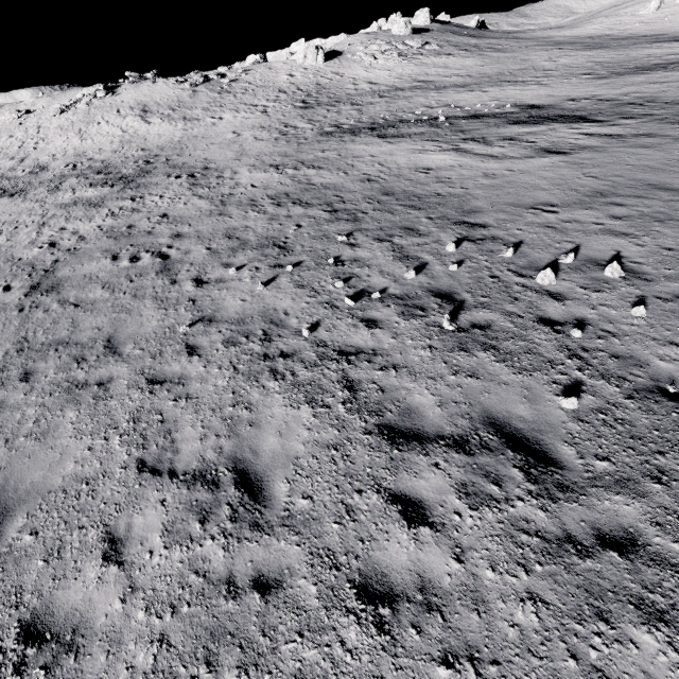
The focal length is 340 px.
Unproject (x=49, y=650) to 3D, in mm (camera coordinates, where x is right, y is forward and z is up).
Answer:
(-3340, 3908, -3585)

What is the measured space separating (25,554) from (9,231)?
20.1 metres

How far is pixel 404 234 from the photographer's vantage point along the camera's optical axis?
429 inches

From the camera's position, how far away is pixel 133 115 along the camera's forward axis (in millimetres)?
38844

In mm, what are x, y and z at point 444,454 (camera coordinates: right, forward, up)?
(1550, 5035, -1707)

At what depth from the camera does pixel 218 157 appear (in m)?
24.1

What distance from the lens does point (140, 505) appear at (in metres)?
5.12

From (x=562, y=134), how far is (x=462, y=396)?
18.6m

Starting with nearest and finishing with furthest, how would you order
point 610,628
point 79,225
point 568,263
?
point 610,628
point 568,263
point 79,225

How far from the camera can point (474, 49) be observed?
49.1 meters

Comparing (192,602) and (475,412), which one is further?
(475,412)

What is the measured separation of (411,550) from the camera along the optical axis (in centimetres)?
414

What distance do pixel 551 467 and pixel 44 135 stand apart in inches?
2143

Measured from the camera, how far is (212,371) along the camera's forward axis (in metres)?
7.19

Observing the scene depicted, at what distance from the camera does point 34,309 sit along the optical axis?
35.1ft

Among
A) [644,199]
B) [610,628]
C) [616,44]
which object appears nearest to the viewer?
[610,628]

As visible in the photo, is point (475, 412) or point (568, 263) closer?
point (475, 412)

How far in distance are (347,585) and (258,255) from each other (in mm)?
9652

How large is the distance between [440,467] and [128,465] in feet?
16.7

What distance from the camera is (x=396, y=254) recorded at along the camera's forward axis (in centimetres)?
1002

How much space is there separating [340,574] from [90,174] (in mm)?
32314

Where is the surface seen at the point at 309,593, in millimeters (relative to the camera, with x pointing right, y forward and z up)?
(-352, 3957, -2962)

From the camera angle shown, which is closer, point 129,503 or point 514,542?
point 514,542
